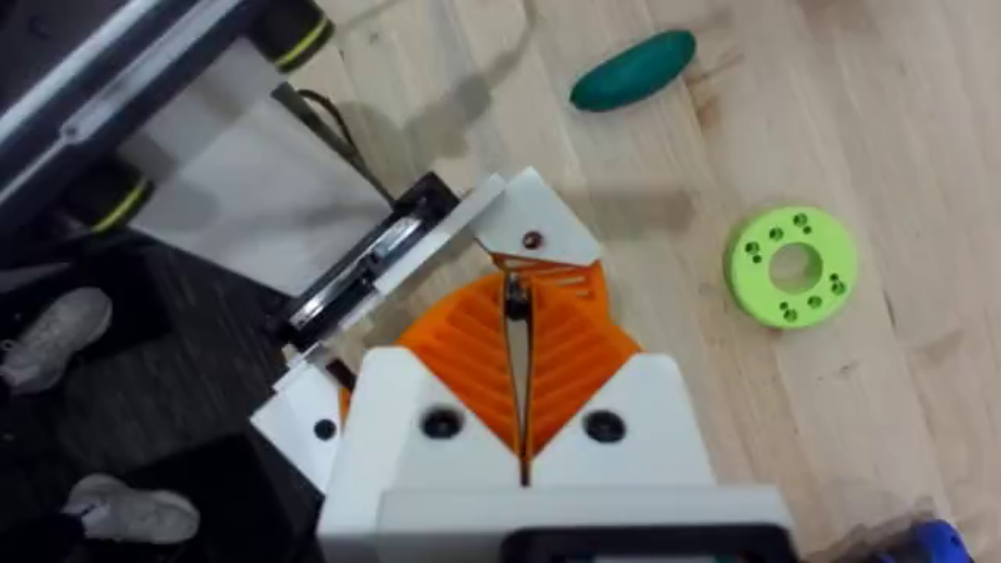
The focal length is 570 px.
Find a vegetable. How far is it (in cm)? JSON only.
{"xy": [634, 71], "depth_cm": 38.6}
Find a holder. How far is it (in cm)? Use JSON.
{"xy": [366, 268], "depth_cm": 24.4}
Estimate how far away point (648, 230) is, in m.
0.427
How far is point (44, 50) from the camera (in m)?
0.123
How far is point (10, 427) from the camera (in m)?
1.564
